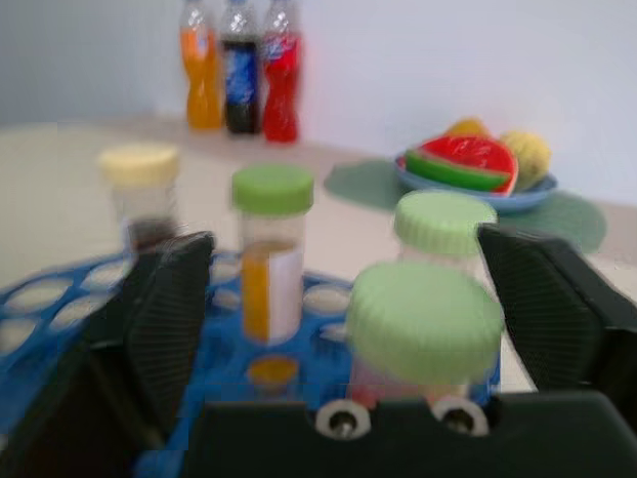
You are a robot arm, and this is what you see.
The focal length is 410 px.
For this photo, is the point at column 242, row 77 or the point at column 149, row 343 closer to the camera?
point at column 149, row 343
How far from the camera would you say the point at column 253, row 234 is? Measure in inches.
7
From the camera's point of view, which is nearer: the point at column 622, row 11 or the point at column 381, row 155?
point at column 622, row 11
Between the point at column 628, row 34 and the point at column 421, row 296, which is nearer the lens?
point at column 421, row 296
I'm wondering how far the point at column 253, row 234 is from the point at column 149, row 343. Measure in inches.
4
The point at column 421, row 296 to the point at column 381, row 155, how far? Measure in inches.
23
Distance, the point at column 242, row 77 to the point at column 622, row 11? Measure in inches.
21
